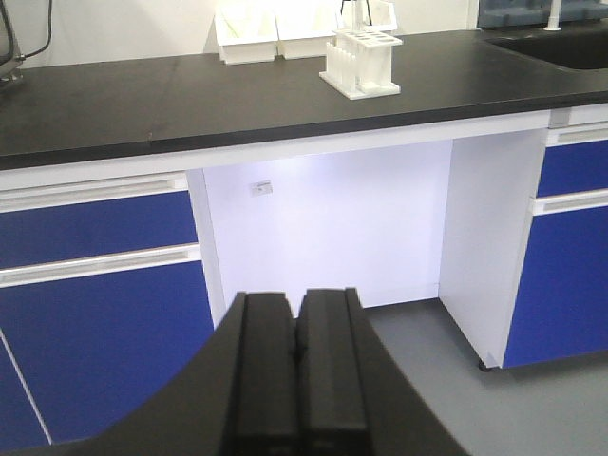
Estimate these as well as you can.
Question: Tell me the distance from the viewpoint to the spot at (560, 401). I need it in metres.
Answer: Somewhere near 1.14 m.

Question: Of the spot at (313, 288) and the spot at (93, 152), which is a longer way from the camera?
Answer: The spot at (313, 288), I'd say.

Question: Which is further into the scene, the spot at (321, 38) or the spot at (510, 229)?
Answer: The farther one is the spot at (321, 38).

